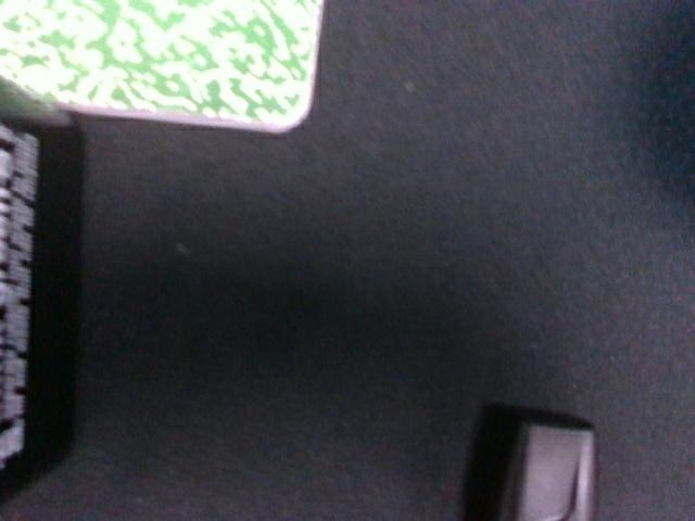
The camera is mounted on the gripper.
The point at <8, 110> vs the point at <546, 306>: is the first one nearer the camera?
[a] No [b] Yes

[b] Yes

